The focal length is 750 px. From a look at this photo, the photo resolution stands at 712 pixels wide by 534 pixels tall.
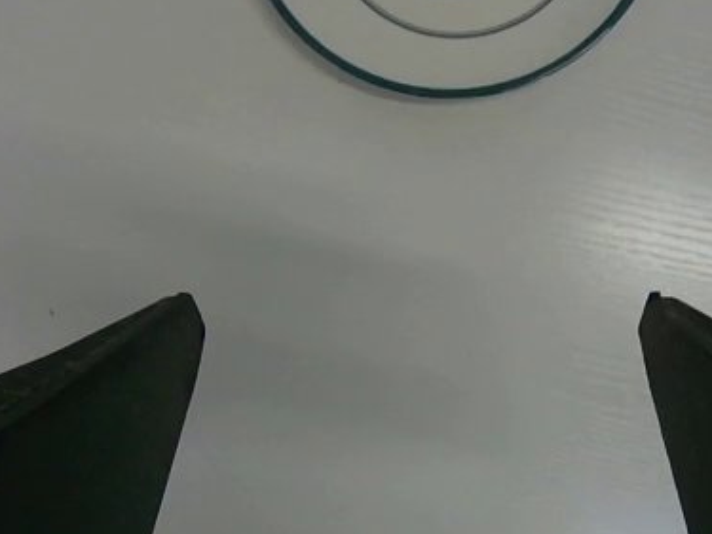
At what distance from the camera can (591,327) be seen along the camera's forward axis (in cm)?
31.0

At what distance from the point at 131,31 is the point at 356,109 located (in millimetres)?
107

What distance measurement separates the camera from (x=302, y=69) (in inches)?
12.84

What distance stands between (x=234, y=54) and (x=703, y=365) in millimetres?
269

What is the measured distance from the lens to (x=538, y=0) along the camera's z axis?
1.005 ft

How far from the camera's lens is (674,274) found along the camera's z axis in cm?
30.3

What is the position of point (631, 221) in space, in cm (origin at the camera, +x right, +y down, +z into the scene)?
(11.7, -1.9, 30.5)

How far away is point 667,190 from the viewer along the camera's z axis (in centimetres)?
30.2

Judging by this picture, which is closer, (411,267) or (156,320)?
(156,320)

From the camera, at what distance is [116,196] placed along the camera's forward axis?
0.342 meters

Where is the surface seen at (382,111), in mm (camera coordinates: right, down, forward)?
(12, -68, 321)

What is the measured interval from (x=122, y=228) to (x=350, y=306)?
4.20 inches

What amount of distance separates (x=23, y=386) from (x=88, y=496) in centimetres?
1.9

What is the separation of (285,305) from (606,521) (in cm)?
16.6

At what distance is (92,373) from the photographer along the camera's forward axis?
0.111 meters

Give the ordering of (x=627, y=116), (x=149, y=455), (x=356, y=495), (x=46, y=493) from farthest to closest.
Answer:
(x=356, y=495) > (x=627, y=116) > (x=149, y=455) > (x=46, y=493)

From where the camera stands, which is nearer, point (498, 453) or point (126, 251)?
point (498, 453)

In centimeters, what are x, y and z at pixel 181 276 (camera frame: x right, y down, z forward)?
(-7.5, 0.4, 33.9)

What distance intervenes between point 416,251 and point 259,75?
0.104 metres

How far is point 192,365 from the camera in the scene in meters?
0.152

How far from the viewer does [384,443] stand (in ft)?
1.071

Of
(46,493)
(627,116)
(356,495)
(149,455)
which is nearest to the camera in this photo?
(46,493)

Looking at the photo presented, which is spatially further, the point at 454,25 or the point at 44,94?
the point at 44,94
